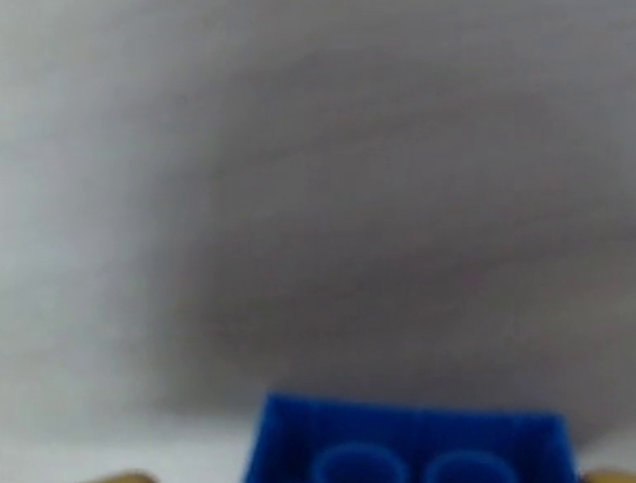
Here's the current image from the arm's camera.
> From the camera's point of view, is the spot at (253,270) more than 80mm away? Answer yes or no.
Yes.
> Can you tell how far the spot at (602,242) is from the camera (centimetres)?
9.1cm.
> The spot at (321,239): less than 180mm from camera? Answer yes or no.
Yes.
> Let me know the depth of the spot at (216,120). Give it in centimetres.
9.2cm.
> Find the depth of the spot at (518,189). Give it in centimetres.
9.0cm.
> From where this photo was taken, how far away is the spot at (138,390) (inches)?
4.4in.
